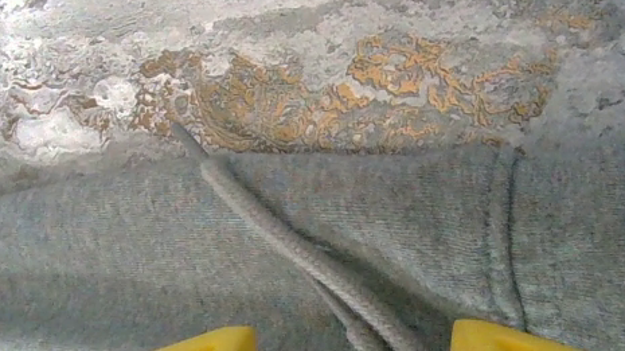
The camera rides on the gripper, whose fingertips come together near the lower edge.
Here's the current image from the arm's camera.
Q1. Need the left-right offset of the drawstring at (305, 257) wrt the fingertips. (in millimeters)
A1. Left 11 millimeters

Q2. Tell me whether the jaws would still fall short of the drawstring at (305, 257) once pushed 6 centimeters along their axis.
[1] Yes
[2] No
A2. [2]

